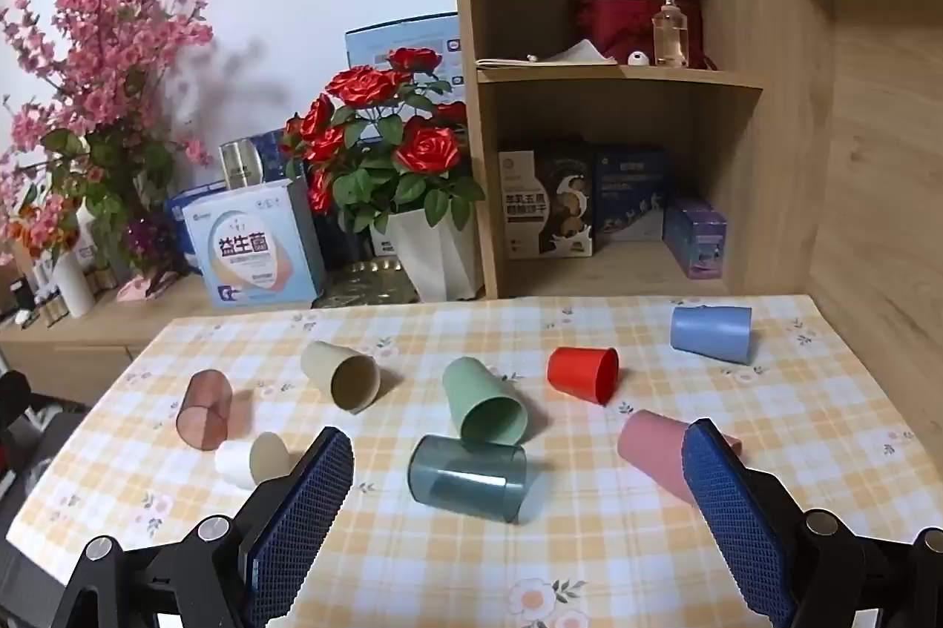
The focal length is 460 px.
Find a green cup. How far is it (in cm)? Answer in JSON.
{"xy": [473, 384], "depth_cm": 45.8}
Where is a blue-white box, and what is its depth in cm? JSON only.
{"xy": [254, 236], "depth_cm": 77.0}
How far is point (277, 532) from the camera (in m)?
0.07
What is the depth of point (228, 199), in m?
0.73
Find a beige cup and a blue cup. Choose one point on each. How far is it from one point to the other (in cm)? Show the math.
Beige cup: at (345, 377), depth ≈ 53.9 cm
Blue cup: at (708, 331), depth ≈ 54.0 cm
Difference across the image ≈ 45.6 cm
Depth difference = 54.0 - 53.9 = 0.1 cm
Distance = √(difference across the image² + depth difference²) = √(45.6² + 0.1²) = 45.6 cm
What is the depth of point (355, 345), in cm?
64.9
